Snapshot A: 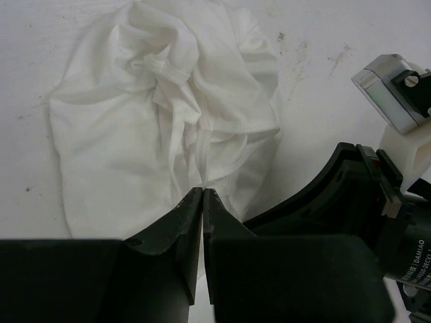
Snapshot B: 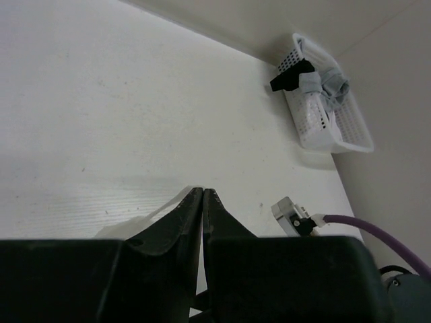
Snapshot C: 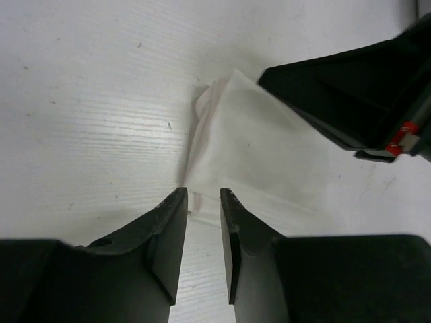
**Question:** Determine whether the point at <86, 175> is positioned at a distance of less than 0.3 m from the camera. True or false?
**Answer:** true

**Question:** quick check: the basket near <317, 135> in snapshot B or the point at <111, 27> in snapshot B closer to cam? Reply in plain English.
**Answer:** Looks like the point at <111, 27> in snapshot B.

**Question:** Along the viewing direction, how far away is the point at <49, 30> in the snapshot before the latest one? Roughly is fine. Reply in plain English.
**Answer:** About 0.39 m.

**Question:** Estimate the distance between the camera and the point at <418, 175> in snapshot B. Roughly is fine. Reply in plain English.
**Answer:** Its depth is about 0.68 m.

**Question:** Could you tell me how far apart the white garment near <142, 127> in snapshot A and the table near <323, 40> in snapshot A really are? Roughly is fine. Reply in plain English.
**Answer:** Close to 0.24 m.

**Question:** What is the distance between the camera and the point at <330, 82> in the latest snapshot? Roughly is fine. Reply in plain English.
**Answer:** The camera is 0.17 m from the point at <330, 82> in the latest snapshot.

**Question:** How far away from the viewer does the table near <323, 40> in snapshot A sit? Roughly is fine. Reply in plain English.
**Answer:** It's roughly 0.30 m from the lens.

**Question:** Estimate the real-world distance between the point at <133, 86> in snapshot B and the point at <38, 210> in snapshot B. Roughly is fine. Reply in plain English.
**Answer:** My estimate is 0.25 m.

